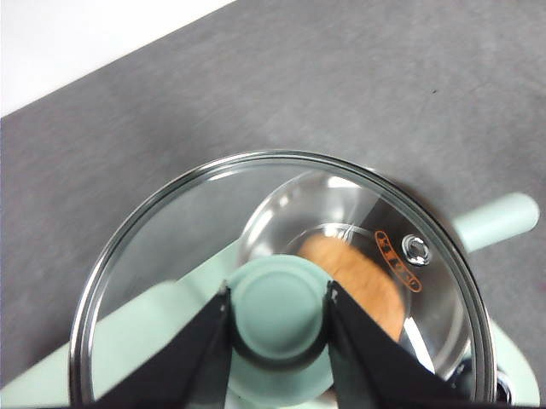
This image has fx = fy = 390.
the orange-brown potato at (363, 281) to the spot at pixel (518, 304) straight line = 30 cm
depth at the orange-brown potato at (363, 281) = 17 cm
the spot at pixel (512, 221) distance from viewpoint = 29 cm
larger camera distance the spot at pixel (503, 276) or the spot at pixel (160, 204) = the spot at pixel (503, 276)
